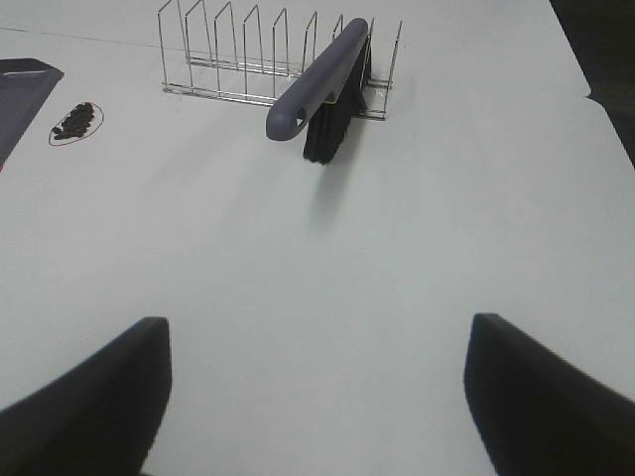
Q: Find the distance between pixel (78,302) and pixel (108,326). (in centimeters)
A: about 3.8 centimeters
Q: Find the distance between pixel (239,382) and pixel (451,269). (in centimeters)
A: about 22.1 centimeters
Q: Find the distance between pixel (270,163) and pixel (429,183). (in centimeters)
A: about 18.1 centimeters
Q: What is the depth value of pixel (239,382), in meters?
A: about 0.381 meters
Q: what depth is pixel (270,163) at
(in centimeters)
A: about 56.8 centimeters
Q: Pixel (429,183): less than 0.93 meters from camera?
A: yes
